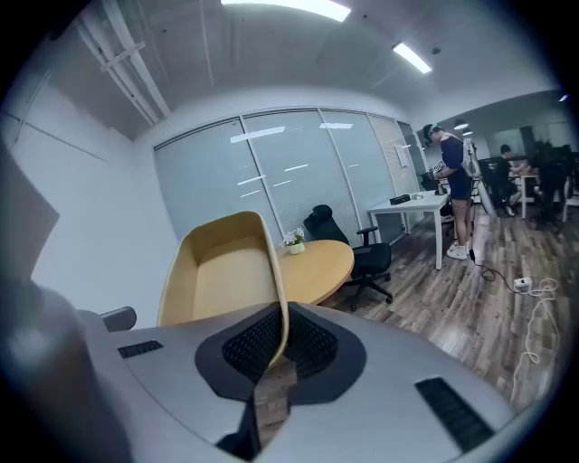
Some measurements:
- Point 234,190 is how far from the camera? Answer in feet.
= 4.2
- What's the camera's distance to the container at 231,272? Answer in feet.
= 0.5
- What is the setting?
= It's an indoor office with a wood-look floor and frosted glass panels.
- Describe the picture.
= A wide-angle view shows a gripper by a tan tray, with a round table, a black office chair, a white desk and people in the background.
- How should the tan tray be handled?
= Grip it firmly by its thin rim and keep it level while moving it.
